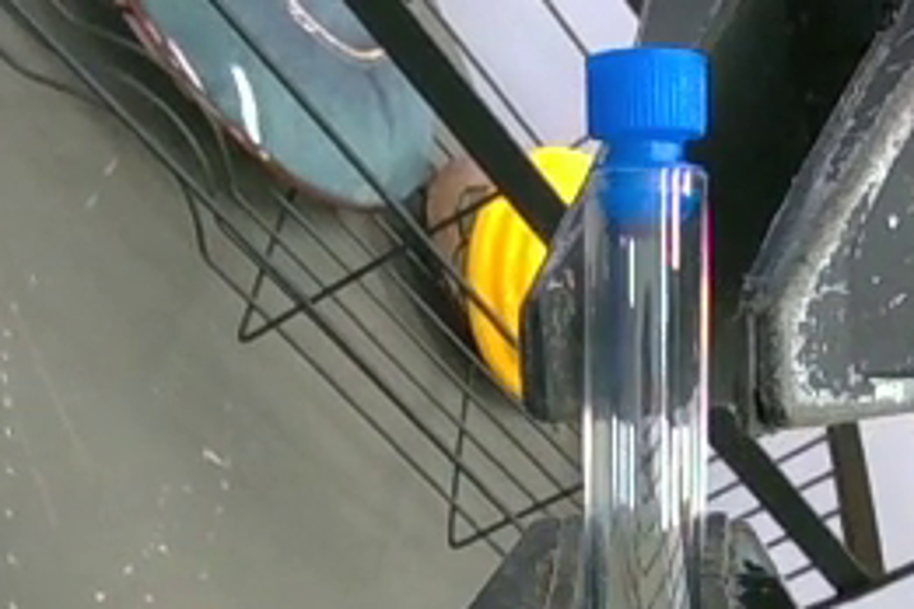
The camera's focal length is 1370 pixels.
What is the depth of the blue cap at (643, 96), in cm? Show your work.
True size ≈ 1.2 cm
Endpoints: (590, 96), (705, 96)
Size in pixels = 705 - 590 = 115 px
Distance from the camera = focal length * true size / size in pixels = 1370 * 1.2 / 115 = 14.3 cm
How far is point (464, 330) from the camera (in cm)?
67.2
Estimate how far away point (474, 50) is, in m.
0.908
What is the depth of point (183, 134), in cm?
56.6
